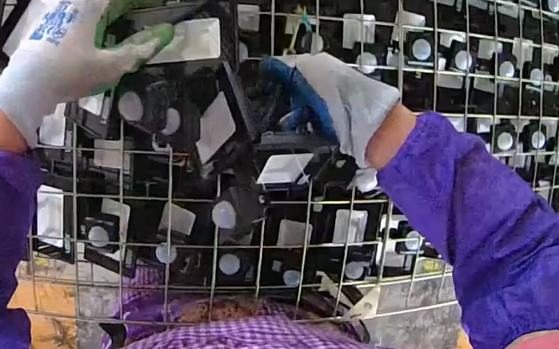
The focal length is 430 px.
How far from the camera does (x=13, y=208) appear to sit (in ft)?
0.879

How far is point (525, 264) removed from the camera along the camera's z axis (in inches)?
11.84

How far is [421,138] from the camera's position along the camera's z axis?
329 millimetres

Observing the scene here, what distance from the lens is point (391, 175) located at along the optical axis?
343 mm

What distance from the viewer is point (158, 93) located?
12.30 inches

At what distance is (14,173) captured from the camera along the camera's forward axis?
0.255 metres

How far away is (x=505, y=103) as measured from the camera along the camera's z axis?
2.074ft

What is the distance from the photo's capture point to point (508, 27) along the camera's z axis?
59.2 cm

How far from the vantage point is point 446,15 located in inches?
21.68
